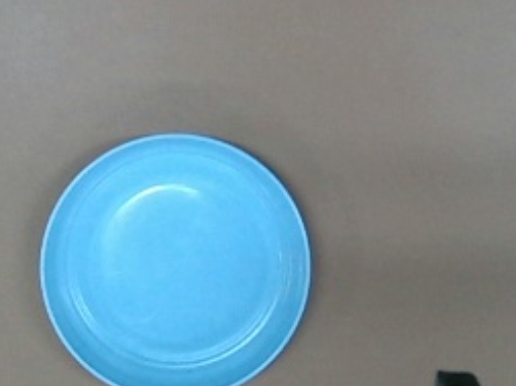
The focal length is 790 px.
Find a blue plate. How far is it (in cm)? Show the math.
Location: (178, 266)
Edges: (39, 268), (313, 268)
Span in the image = 313 - 39 = 274 px
Physical span: about 20.3 cm
Depth = focal length * physical span / span in the image = 790 * 20.3 / 274 = 58.5 cm
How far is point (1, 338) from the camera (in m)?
0.607
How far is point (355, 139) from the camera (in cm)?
61.5
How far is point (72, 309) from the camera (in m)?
0.598
